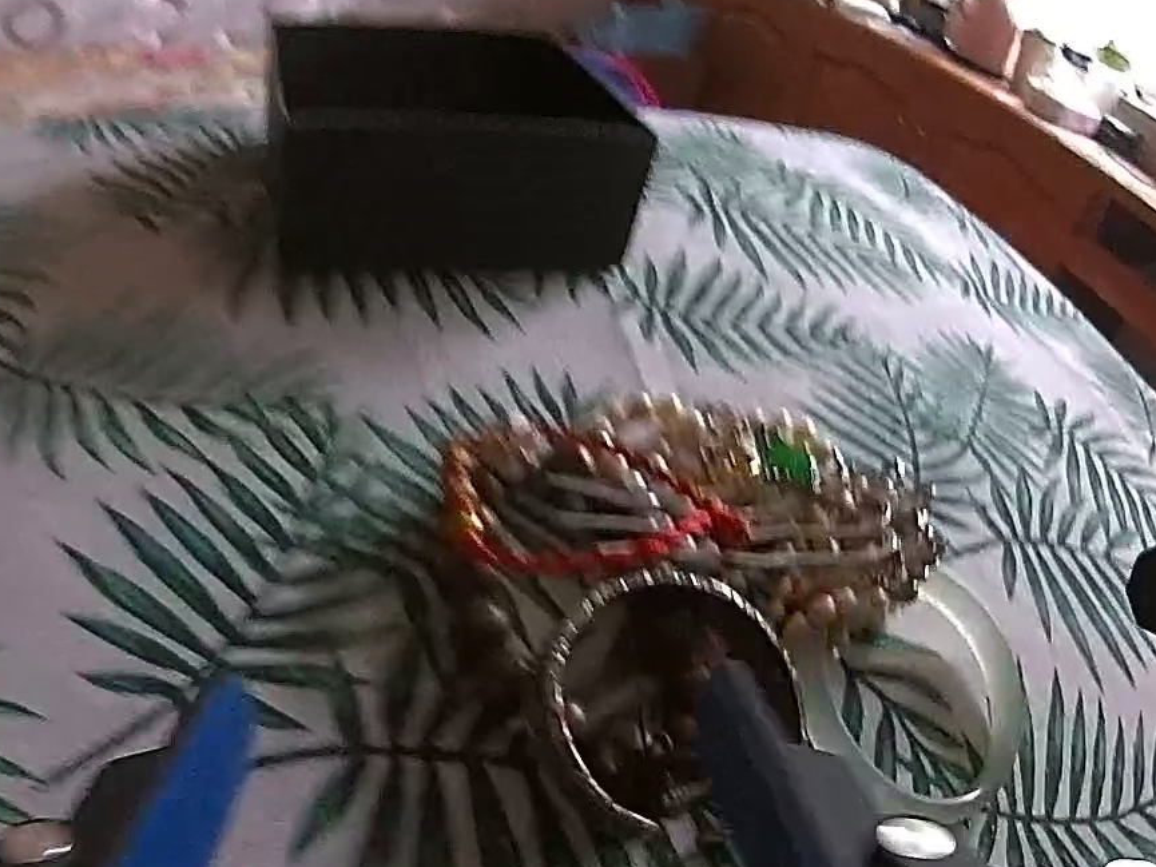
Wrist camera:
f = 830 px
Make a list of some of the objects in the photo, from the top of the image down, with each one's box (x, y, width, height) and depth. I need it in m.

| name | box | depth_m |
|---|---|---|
| black box | [267, 23, 389, 248] | 0.238 |
| red beaded bracelet | [441, 429, 310, 148] | 0.179 |
| silver bangle | [533, 565, 272, 273] | 0.171 |

